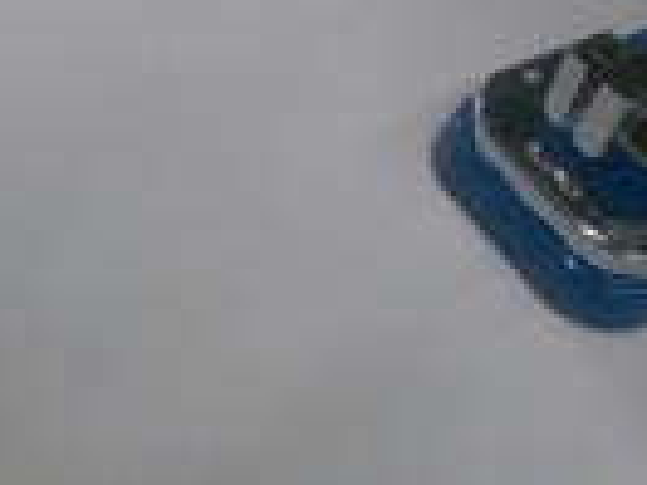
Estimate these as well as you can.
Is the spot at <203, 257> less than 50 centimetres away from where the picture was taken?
Yes.
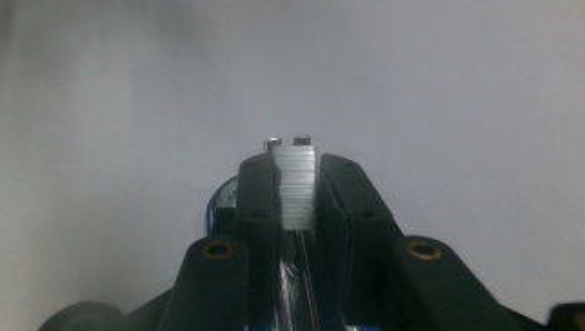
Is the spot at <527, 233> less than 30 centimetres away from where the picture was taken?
Yes.
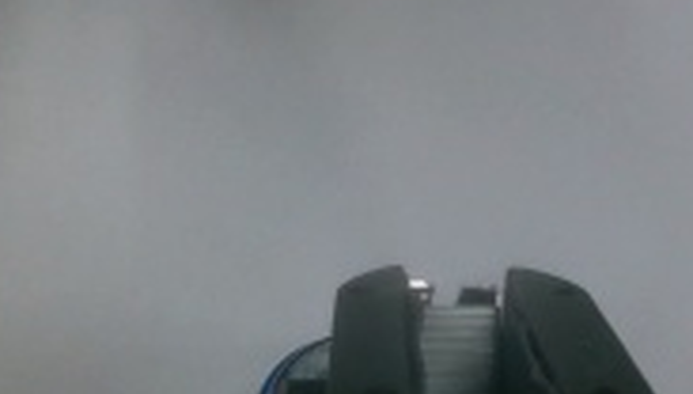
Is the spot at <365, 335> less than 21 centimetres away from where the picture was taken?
Yes.
